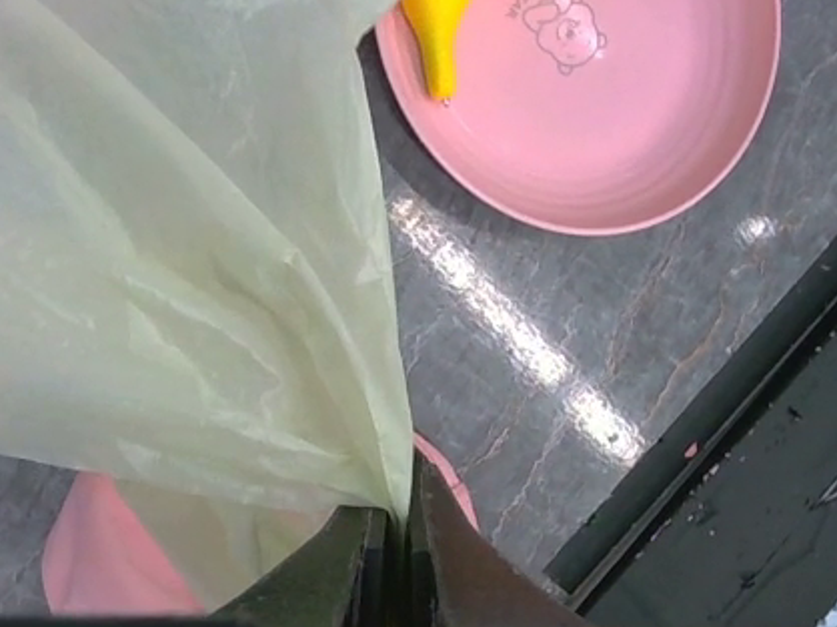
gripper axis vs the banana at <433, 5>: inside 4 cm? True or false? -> True
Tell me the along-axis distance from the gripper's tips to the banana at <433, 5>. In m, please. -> Around 0.250 m
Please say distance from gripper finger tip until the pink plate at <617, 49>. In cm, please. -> Around 30.7 cm
